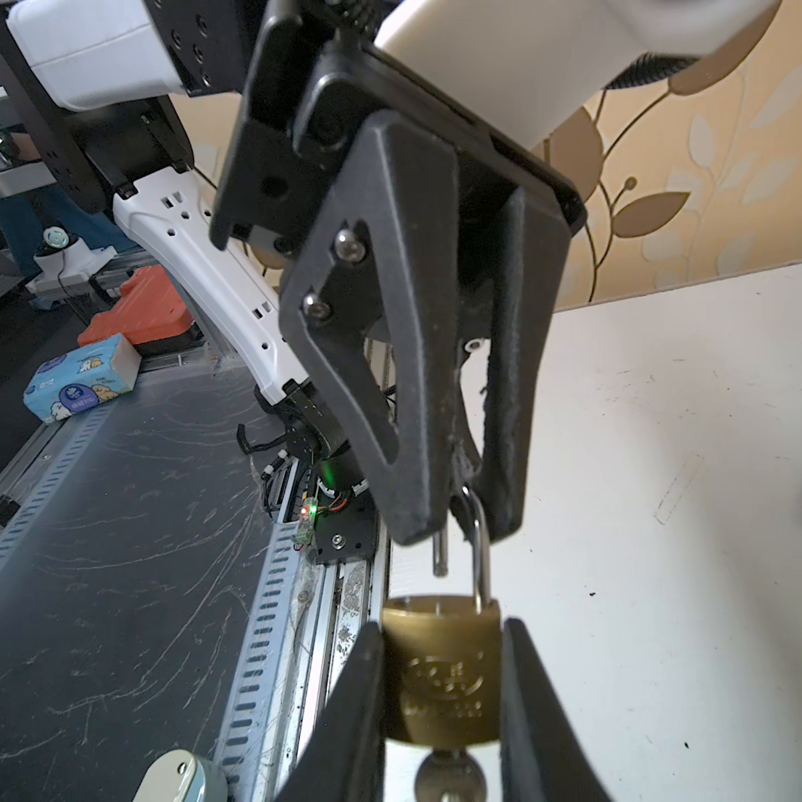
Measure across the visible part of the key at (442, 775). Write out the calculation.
True span ≈ 1.3 cm
Edges: (416, 775), (484, 775)
Span in pixels = 484 − 416 = 68 px
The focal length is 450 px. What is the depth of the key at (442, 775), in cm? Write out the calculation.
Depth = focal length × true span ÷ span in pixels = 450 × 1.3 ÷ 68 = 8.6 cm
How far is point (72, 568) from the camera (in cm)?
50.3
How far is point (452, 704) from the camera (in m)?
0.086
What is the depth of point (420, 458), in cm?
9.1
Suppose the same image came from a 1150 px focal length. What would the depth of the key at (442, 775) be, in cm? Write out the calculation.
Depth = focal length × true span ÷ span in pixels = 1150 × 1.3 ÷ 68 = 22.0 cm
